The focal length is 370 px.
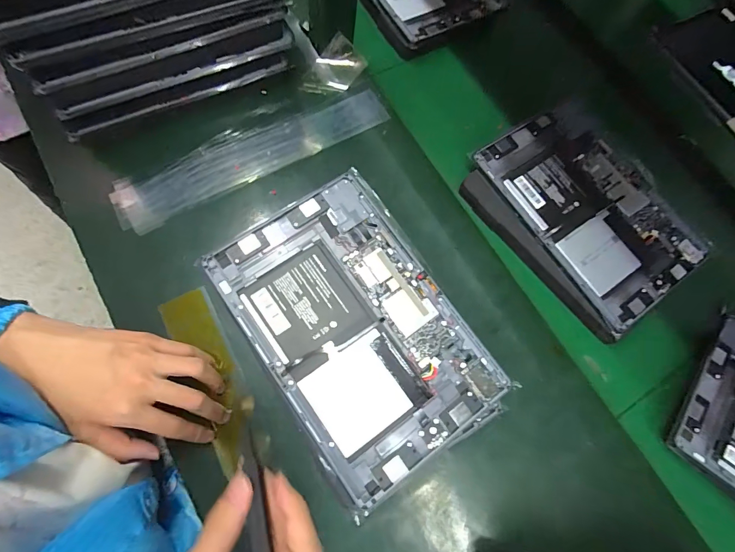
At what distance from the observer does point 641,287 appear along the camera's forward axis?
1.374 feet

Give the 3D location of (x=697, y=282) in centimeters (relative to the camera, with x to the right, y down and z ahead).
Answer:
(40.0, 0.8, 45.1)

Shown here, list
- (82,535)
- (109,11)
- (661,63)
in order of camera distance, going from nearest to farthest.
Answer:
1. (82,535)
2. (109,11)
3. (661,63)

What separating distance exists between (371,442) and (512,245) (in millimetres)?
270

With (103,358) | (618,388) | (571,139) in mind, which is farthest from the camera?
(571,139)

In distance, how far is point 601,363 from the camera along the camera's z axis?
408mm

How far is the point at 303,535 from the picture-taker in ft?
0.695

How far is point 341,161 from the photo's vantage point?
1.446ft

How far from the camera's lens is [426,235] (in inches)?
16.53

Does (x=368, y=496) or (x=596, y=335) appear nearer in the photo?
(x=368, y=496)

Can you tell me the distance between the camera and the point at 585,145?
1.523ft

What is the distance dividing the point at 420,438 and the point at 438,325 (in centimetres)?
9.9

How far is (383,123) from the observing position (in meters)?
0.464

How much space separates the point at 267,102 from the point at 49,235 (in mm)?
1178

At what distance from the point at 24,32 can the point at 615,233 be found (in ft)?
2.000

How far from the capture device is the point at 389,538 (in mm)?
341

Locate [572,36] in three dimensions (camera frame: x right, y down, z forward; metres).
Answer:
(0.353, -0.412, 0.642)

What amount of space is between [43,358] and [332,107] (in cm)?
38.5

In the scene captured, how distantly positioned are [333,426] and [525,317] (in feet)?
0.789

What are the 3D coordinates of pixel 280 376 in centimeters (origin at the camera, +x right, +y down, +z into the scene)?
(-7.5, 8.7, 31.8)

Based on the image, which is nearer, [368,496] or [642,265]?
[368,496]

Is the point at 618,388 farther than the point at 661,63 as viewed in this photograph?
No

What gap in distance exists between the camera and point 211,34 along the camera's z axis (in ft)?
1.235
